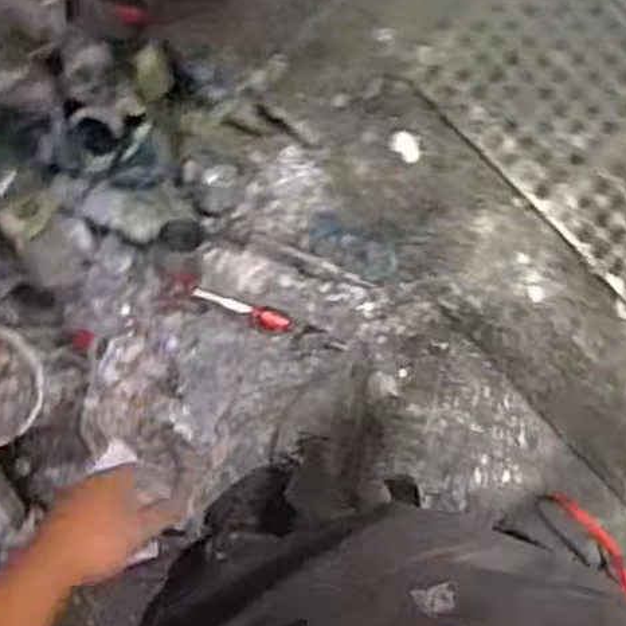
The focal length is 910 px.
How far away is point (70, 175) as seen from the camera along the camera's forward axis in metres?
1.316

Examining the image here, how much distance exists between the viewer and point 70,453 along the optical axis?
4.768 feet

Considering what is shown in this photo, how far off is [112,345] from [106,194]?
24.1 cm

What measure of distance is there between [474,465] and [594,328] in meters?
0.282

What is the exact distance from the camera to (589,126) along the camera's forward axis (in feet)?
4.516

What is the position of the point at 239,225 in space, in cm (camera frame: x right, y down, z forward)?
(-11.1, -13.4, 142.1)

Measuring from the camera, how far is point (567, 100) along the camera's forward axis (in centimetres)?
138.2

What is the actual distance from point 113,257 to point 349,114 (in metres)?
0.416

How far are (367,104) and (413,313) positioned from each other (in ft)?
1.069

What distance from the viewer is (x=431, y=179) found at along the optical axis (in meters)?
1.416

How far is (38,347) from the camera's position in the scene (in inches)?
50.96

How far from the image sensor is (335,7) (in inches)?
53.76

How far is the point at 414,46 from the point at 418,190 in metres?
0.211

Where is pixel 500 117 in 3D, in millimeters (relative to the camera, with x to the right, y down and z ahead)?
(287, -297, 1396)

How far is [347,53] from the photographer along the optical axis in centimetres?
139.0

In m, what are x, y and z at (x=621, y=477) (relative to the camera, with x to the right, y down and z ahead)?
(0.477, 0.254, 1.363)

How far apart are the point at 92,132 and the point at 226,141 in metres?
0.212

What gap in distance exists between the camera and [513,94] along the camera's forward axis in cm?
139.2
